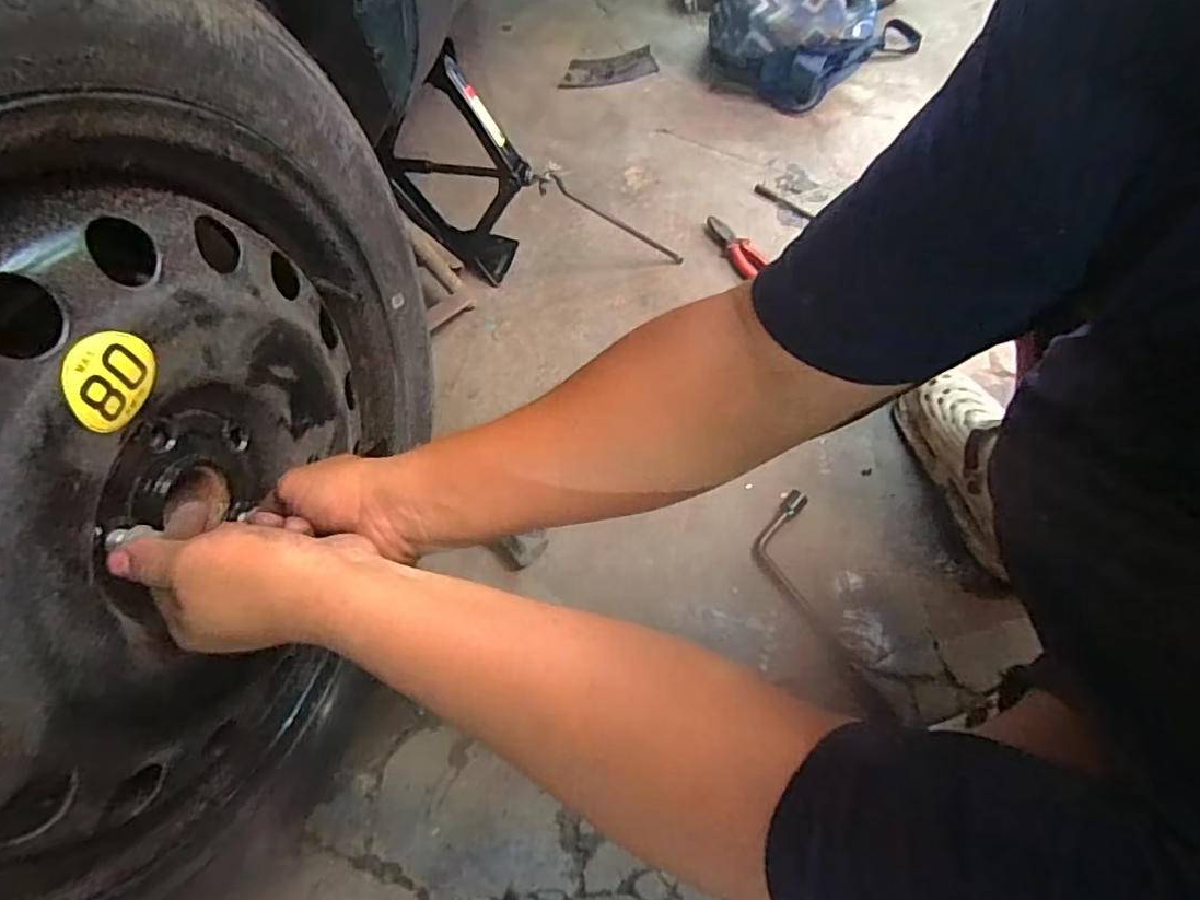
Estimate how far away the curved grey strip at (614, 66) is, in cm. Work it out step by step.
Endpoints: (558, 83), (658, 63)
Real size ≈ 22.3 cm
Apparent size = sqrt((658 - 558)^2 + (83 - 63)^2) = 102 px
Focal length ≈ 630 px
Distance from the camera = focal length * real size / apparent size = 630 * 22.3 / 102 = 137.7 cm
